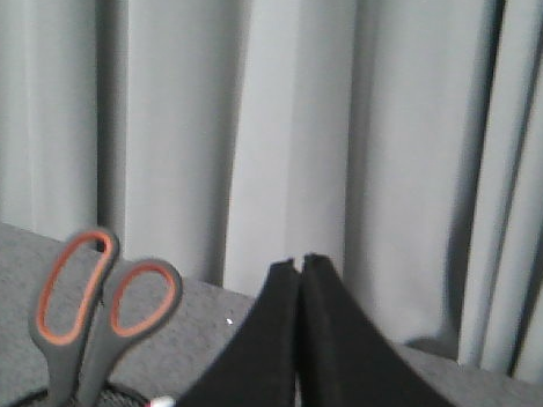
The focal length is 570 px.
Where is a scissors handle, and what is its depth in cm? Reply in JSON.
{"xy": [63, 349], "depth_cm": 30.5}
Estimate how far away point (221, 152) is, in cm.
58.9
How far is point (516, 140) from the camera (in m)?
0.47
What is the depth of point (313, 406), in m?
0.09
